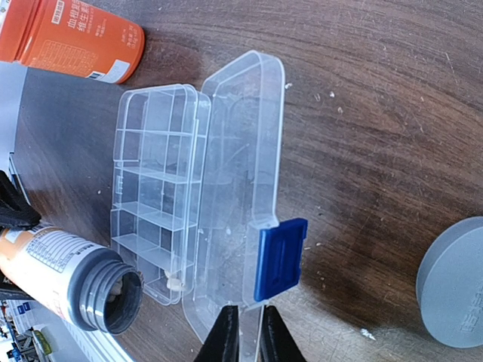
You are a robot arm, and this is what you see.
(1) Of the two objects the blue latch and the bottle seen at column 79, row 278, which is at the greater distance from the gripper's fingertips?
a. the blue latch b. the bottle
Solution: b
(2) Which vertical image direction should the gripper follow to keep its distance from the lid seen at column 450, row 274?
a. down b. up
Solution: a
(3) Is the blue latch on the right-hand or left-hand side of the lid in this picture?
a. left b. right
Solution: a
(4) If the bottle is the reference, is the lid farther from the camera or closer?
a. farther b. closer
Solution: b
